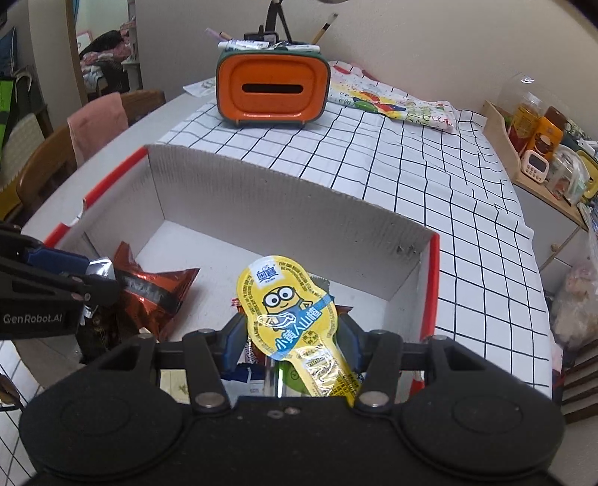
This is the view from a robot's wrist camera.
- Does the spot at (200,314) fall at a range of less than 0.1 m from the camera? Reply YES or NO.
- NO.
- How far is the spot at (123,200) from me, looking through this camera? Tell me briefly.
- Roughly 0.225 m from the viewpoint.
- What's the z-distance of the spot at (409,132) from the camera? Tell me briefly.
- Approximately 0.510 m.
- How far is the spot at (318,133) away from the spot at (511,311)? Answer in a sentence.
- I get 0.420 m.
- What's the camera depth reading for the spot at (318,133)? Tell me briefly.
- Maybe 0.463 m.
- Camera-to-spot at (390,151) range? Tell me briefly.
- Maybe 0.452 m.
- Compute the depth of the spot at (452,347) in camera coordinates. Answer in a sentence.
- That's 0.079 m.
- Please give distance of the spot at (200,314) from the spot at (390,151). Answer in a sentence.
- It comes to 0.408 m.
